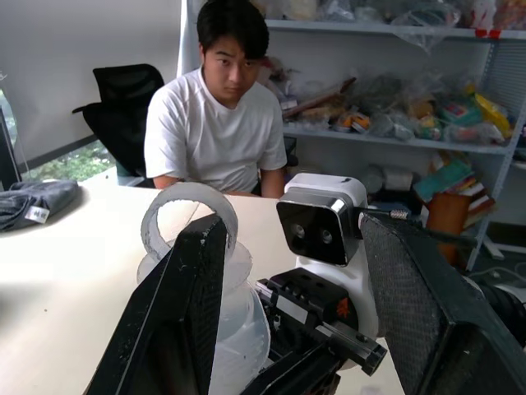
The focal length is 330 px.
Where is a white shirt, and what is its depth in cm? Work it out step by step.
Position in the image: (203, 141)
Endpoints: (147, 118), (283, 143)
Span in pixels = √((283 - 147)² + (143 - 118)²) = 138 px
Real span ≈ 46.3 cm
Depth = focal length · real span / span in pixels = 330 · 46.3 / 138 = 110.7 cm
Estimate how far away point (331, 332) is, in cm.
16.0
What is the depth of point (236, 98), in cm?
98.0
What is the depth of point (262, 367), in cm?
13.9
